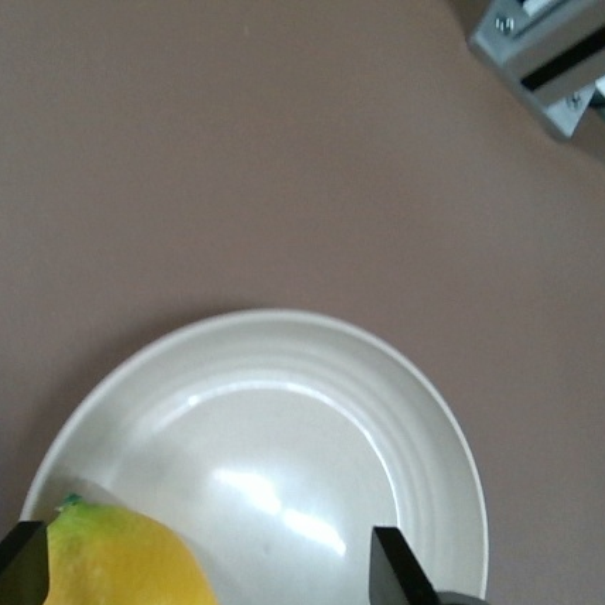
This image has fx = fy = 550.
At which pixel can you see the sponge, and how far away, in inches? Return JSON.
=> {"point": null, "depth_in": null}
In the gripper frame, what is the left/right and up/down move toward the lemon @ column 120, row 595? [inches] Return JSON. Use signs: + is right and up.
=> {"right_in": -1.0, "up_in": -0.3}
How far away from the fingertips is the plate @ column 283, row 410? [inches] Return JSON.
=> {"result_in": 3.2}
